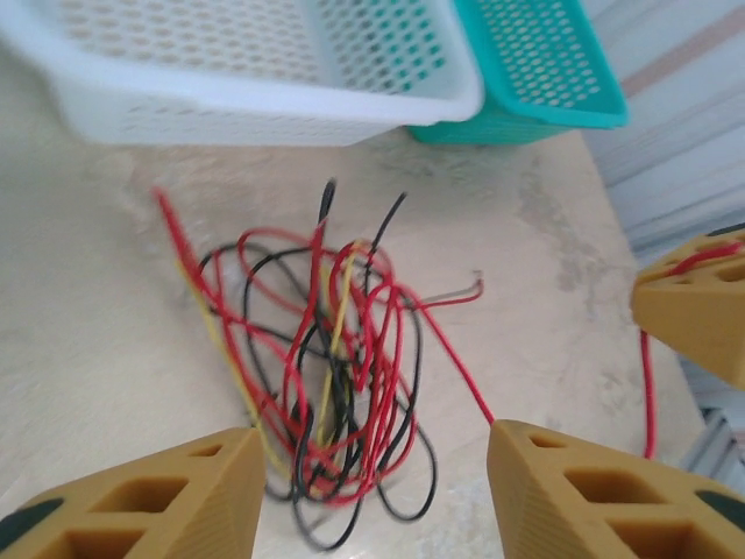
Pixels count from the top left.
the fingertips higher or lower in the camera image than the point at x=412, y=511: Higher
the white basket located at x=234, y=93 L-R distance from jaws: Left: 6 cm
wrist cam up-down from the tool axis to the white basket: Up: 6 cm
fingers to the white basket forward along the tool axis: 13 cm
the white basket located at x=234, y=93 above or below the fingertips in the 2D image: Above
